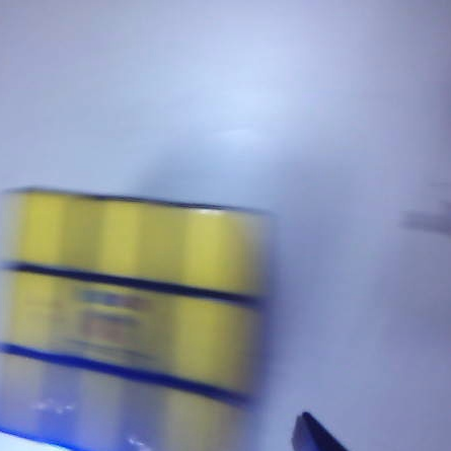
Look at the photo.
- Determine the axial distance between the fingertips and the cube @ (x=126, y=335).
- 0.6 inches
